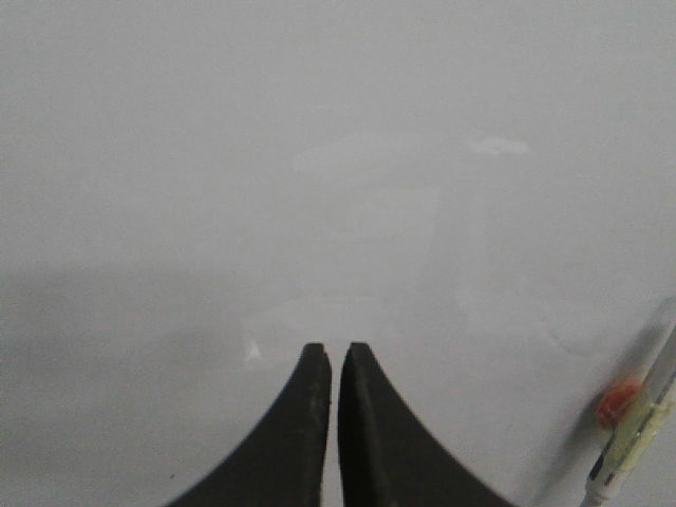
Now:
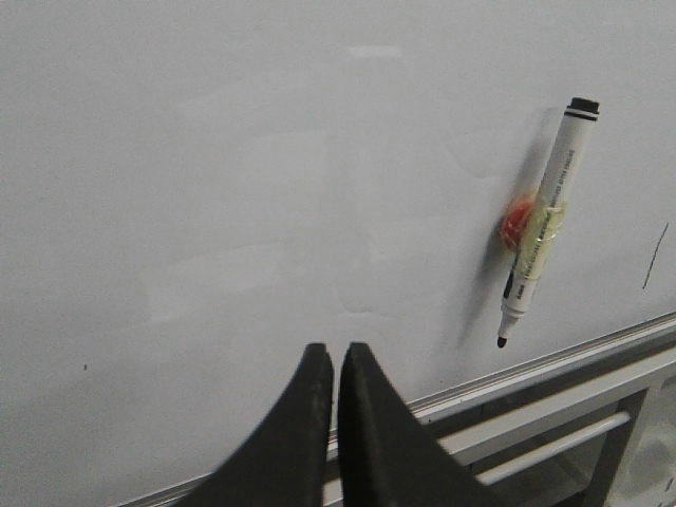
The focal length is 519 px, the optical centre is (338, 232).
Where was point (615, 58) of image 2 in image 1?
out of view
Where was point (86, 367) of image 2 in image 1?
[174, 475]
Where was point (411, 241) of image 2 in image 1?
[494, 407]
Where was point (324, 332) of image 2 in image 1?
hidden
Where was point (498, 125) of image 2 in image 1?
[606, 309]
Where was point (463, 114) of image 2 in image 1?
[567, 298]
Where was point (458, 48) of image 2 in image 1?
[570, 238]
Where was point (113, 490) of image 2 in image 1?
out of view
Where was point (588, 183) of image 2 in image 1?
out of view
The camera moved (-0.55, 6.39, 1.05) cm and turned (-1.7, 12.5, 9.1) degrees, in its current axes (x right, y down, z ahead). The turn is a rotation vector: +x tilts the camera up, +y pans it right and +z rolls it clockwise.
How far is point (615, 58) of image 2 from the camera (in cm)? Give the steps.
In image 1: out of view, so can't triangulate
Depth ≈ 27.0 cm
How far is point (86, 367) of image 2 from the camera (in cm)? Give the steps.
In image 1: (174, 475)
Lens distortion: small
With the camera's turn undone = (174, 475) rotated by (1.7, -12.5, -9.1) degrees = (87, 511)
Disparity in y = 511 - 367 = 144 px
Pixels from centre = 511 - 232 = 279 px
Depth = (focal length * move down - pixels from centre * move ahead) / disparity = (519 * 6.39 - 279 * 1.05) / 144 = (3316.41 - 292.95) / 144 = 3023.46 / 144 = 21.0 cm
